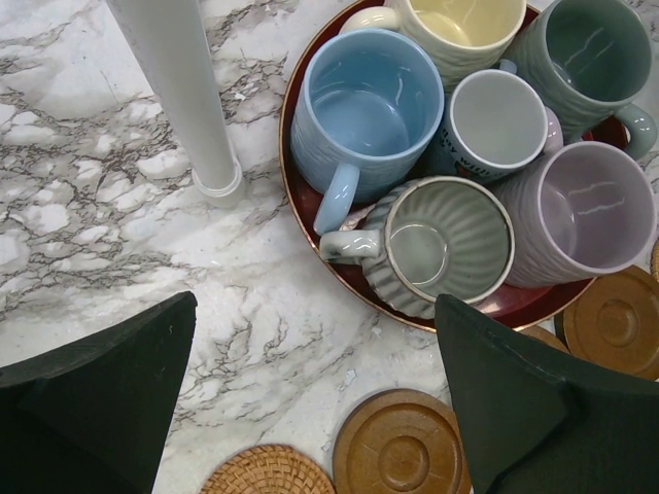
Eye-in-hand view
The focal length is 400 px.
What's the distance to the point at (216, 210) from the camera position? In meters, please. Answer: Roughly 0.320 meters from the viewpoint.
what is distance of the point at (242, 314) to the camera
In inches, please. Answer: It's roughly 12.3 inches from the lens.
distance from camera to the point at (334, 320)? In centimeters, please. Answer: Close to 32.1 centimeters.
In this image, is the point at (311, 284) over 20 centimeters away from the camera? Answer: yes
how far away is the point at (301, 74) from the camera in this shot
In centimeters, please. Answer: About 31.6 centimeters from the camera.
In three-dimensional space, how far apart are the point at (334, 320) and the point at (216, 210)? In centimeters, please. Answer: Close to 12.8 centimeters.
